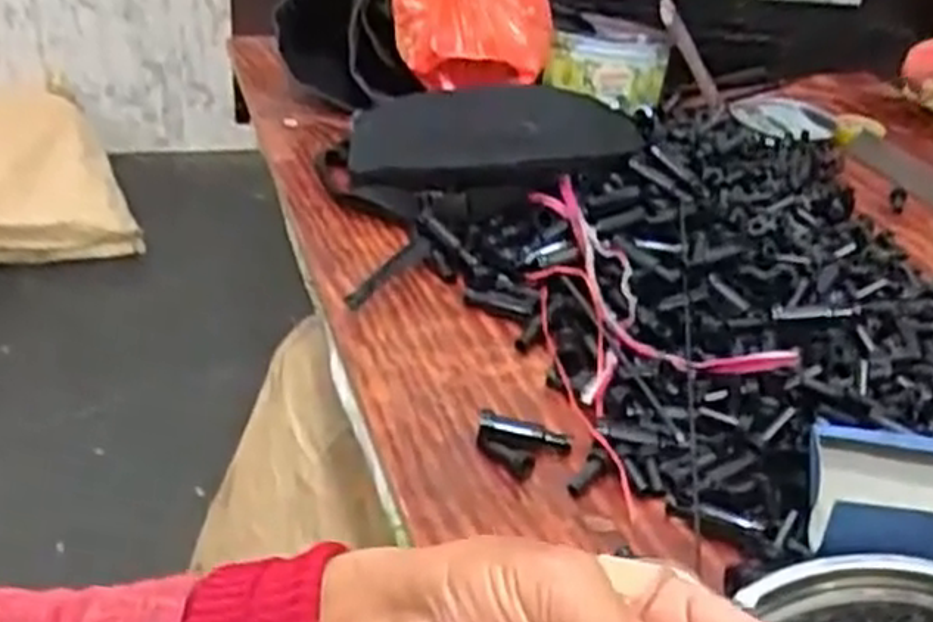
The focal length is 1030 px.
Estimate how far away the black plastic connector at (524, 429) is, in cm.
71.4
